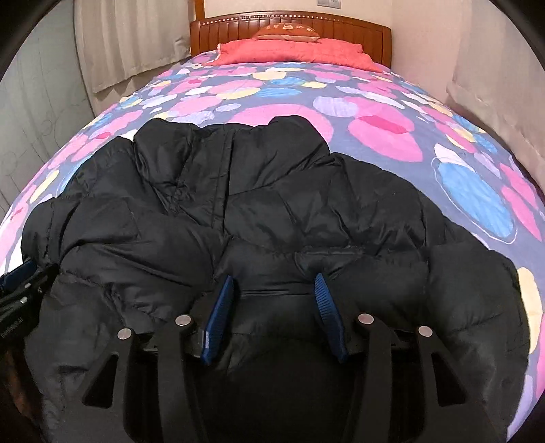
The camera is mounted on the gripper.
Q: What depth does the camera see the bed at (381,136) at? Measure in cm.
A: I'd say 25.4 centimeters.
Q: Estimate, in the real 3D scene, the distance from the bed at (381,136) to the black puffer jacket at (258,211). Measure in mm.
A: Best guess: 234 millimeters.
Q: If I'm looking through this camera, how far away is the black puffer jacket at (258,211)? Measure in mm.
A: The camera is 142 millimeters from the black puffer jacket at (258,211).
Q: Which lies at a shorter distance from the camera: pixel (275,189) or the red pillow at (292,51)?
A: Pixel (275,189) is nearer.
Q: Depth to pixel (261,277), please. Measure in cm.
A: 11.7 centimeters.
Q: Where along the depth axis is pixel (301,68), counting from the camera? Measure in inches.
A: 24.6 inches.
